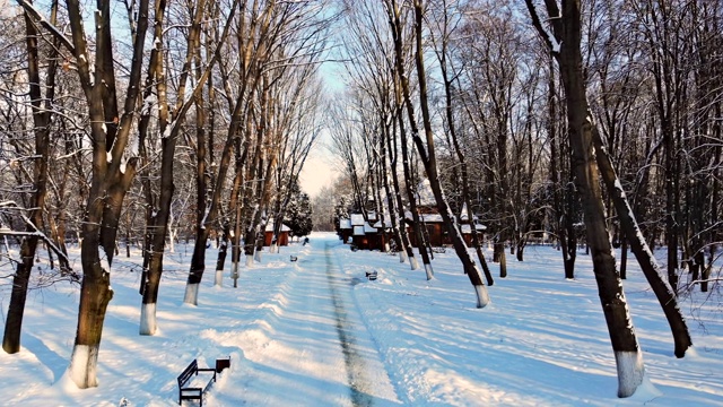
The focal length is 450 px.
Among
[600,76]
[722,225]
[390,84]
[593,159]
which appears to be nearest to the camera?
[593,159]

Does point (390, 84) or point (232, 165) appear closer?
point (390, 84)

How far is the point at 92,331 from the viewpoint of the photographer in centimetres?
653

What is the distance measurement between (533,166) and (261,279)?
1944 cm

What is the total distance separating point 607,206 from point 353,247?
29195 mm

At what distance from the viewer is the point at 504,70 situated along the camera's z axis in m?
20.2

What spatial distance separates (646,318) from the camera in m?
11.5

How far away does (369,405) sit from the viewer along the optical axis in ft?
20.2

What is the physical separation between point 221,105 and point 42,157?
12.9 m

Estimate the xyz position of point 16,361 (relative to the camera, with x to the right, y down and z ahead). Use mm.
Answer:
(-6014, 2746, 7801)

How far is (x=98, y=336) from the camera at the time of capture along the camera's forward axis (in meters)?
6.64

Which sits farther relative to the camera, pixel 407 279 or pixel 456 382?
pixel 407 279

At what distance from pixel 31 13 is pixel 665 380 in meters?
10.8

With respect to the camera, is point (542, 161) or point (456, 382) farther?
point (542, 161)

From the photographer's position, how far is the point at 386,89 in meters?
22.3

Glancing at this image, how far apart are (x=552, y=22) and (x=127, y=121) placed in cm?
689

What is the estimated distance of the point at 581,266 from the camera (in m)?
27.1

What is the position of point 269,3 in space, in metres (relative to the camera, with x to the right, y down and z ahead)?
(-2.81, -6.08, 13.66)

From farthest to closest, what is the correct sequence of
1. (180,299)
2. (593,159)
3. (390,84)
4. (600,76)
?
(390,84)
(600,76)
(180,299)
(593,159)

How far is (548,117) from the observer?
69.5ft

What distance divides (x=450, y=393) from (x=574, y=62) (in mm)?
5091

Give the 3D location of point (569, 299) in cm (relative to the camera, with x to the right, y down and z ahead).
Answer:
(679, 311, 1459)

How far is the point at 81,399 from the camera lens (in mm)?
6141
